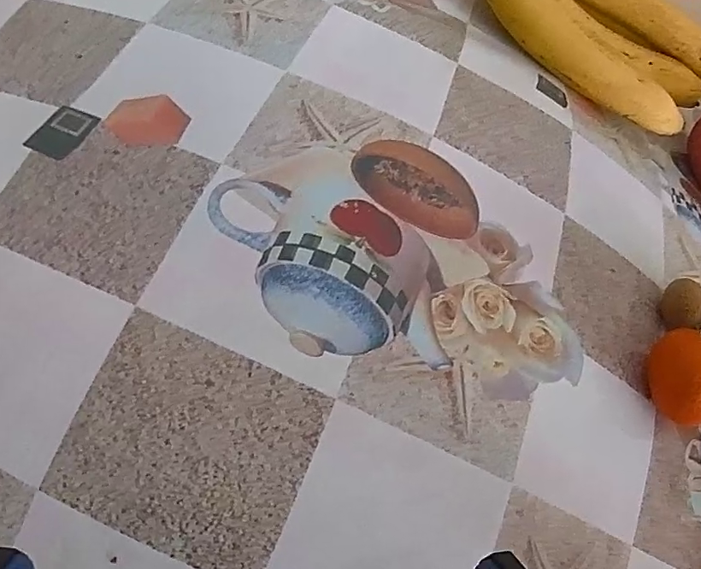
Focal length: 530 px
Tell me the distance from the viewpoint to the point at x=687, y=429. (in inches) 7.8 in.
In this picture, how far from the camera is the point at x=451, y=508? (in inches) 5.8 in.
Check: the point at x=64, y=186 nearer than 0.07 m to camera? No.
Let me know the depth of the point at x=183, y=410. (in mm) 137 mm.
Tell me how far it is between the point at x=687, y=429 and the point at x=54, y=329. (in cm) 25.4 cm.
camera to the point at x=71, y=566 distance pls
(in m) 0.107 m.
